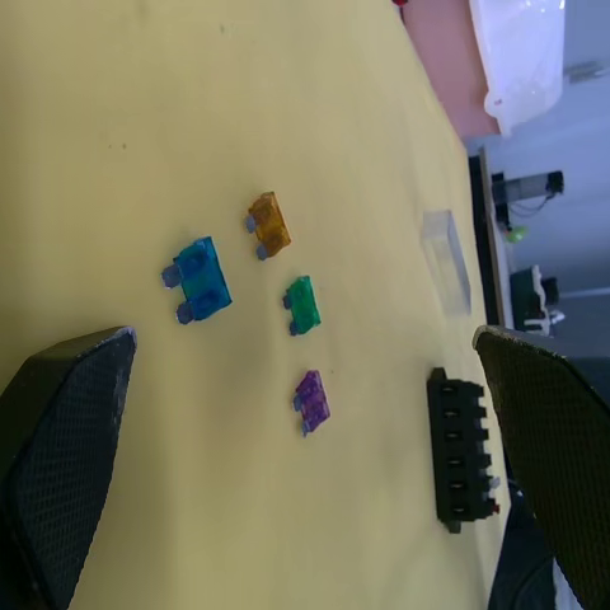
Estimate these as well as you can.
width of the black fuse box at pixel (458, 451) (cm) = 3.3
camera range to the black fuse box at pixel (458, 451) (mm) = 314
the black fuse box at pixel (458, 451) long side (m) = 0.088
